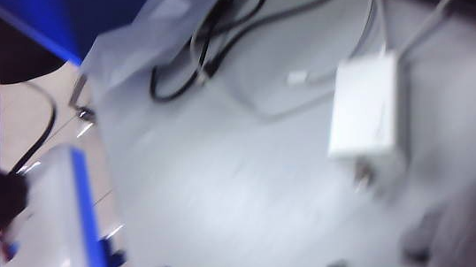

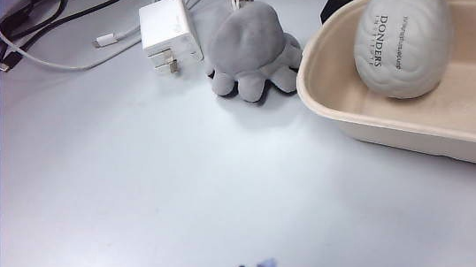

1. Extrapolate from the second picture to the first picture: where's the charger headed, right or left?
right
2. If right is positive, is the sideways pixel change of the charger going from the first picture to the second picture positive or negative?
negative
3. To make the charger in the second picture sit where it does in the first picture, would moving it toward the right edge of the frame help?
yes
